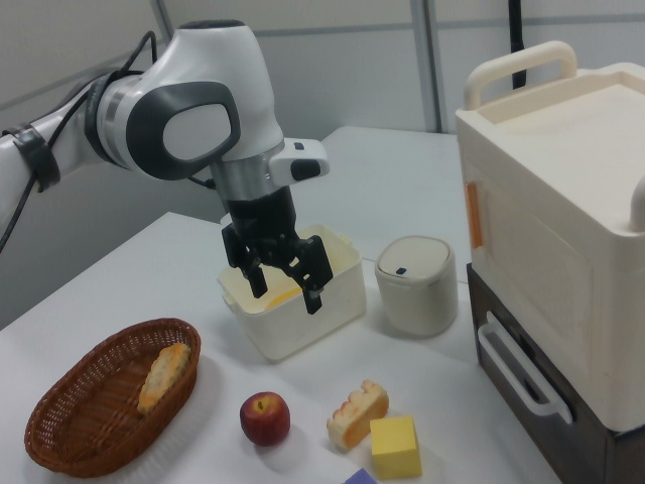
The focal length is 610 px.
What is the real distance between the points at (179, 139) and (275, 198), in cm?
14.7
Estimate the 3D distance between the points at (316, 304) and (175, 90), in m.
0.30
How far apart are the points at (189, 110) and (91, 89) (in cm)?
13.4
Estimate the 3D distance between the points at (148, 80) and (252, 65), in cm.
10.2
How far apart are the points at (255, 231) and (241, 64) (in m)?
0.18
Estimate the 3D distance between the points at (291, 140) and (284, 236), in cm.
10.8
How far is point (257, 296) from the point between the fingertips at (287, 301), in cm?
4.5
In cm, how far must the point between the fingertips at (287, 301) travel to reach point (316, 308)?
5.7
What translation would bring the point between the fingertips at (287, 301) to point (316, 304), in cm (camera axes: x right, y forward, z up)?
3.8, -4.5, 0.2
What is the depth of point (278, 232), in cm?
69.0
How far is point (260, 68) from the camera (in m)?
0.61
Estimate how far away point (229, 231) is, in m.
0.76
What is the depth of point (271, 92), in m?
0.64
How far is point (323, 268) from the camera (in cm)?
71.3
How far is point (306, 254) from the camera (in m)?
0.69
